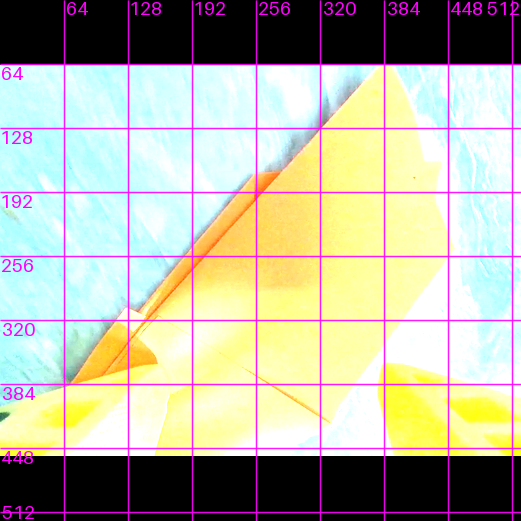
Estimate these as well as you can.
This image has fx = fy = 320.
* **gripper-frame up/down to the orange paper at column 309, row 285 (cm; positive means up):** +2
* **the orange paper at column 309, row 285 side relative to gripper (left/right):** right
